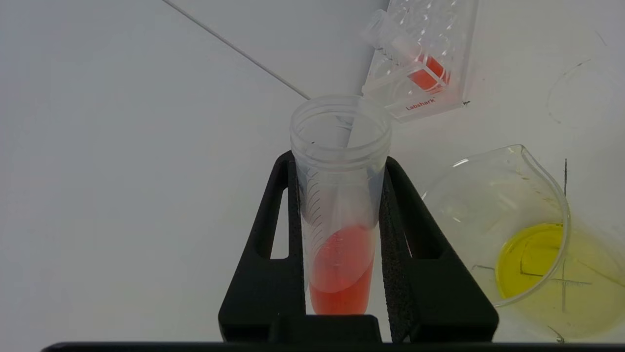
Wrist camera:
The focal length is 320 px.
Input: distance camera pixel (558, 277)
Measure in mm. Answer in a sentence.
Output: Pixel (558, 277) appears at a camera distance of 207 mm.
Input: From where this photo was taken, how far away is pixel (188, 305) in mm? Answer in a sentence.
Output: The camera is separated from pixel (188, 305) by 331 mm.
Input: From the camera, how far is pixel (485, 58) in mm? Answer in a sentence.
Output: Seen from the camera, pixel (485, 58) lies at a depth of 331 mm.
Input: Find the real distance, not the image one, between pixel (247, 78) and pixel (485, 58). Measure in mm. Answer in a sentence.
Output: The distance of pixel (247, 78) from pixel (485, 58) is about 271 mm.
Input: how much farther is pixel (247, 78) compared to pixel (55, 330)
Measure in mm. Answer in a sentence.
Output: The distance from the camera to pixel (247, 78) minus the distance to pixel (55, 330) comes out to 129 mm.
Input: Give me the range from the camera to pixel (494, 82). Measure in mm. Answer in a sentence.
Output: Relative to the camera, pixel (494, 82) sits at a depth of 314 mm.
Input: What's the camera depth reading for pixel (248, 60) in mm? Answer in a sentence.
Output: Pixel (248, 60) is at a depth of 398 mm.
